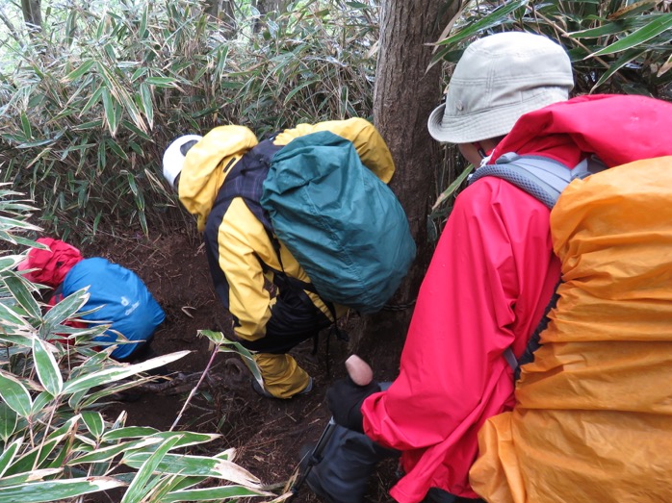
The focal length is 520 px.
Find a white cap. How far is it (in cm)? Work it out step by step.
Position in the image: (177, 156)
Edge pixels: (166, 179), (189, 135)
Size in pixels = √((189 - 166)² + (179 - 135)²) = 50 px
True size ≈ 14.8 cm
Distance = focal length · true size / size in pixels = 520 · 14.8 / 50 = 153.9 cm
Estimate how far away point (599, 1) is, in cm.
124.6
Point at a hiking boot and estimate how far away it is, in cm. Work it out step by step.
Position in the image: (272, 396)
Edge pixels: (251, 388), (312, 389)
Size in pixels = √((312 - 251)² + (389 - 388)²) = 61 px
True size ≈ 23.5 cm
Distance = focal length · true size / size in pixels = 520 · 23.5 / 61 = 200.3 cm
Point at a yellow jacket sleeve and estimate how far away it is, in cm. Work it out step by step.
Position in the image: (245, 269)
Edge pixels: (237, 198), (253, 339)
Size in pixels = √((253 - 237)² + (339 - 198)²) = 142 px
True size ≈ 38.6 cm
Distance = focal length · true size / size in pixels = 520 · 38.6 / 142 = 141.4 cm
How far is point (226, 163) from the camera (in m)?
1.450
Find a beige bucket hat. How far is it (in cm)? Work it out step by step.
Position in the image: (501, 86)
Edge pixels: (429, 132), (560, 47)
Size in pixels = √((560 - 429)² + (132 - 47)²) = 156 px
True size ≈ 31.5 cm
Distance = focal length · true size / size in pixels = 520 · 31.5 / 156 = 105.0 cm
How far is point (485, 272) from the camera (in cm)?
88.3
